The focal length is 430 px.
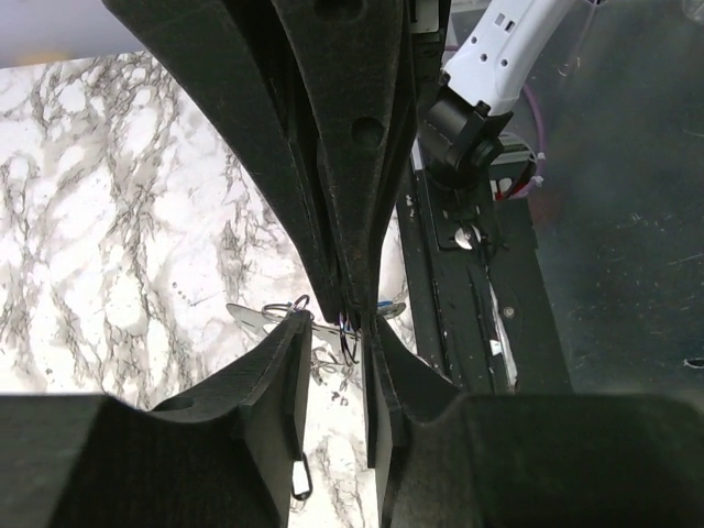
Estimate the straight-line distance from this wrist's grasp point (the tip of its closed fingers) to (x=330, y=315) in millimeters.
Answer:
6

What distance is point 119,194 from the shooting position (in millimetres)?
556

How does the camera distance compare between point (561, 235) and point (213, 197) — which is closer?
point (561, 235)

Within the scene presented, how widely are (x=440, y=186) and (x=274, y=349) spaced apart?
44.4 cm

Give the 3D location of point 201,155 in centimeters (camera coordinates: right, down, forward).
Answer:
(-20.3, -15.0, 56.7)

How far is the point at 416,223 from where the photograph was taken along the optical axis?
20.60 inches

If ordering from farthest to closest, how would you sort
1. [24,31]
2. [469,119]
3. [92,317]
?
[24,31]
[92,317]
[469,119]

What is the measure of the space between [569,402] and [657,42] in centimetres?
75.4

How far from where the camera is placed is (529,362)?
0.461 meters

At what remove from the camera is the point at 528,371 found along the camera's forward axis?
1.504 feet

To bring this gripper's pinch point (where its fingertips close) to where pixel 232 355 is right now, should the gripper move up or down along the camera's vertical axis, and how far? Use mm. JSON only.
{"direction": "down", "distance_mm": 78}

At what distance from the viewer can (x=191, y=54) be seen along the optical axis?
8.3cm

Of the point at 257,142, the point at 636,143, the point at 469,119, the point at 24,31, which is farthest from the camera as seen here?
the point at 24,31

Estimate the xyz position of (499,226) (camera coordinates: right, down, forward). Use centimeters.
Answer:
(17.2, -5.2, 51.2)

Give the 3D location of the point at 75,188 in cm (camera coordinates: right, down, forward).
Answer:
(-36.9, -10.6, 56.2)

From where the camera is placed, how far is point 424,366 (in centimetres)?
9.9

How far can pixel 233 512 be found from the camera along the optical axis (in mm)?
68

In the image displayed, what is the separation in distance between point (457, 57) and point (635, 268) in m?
0.315

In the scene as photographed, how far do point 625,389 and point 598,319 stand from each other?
3.01 inches

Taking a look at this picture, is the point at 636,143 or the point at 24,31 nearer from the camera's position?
the point at 636,143

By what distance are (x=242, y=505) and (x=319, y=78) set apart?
78 millimetres

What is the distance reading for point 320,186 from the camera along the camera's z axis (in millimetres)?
120

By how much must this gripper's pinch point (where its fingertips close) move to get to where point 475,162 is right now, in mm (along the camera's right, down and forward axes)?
(123, -123, 268)

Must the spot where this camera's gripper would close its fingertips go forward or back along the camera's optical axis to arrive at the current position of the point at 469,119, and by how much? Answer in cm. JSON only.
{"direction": "forward", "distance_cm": 24.2}

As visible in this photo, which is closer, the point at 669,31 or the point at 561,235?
the point at 561,235

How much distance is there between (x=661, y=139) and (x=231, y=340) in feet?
1.915

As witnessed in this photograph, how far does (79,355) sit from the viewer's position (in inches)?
19.25
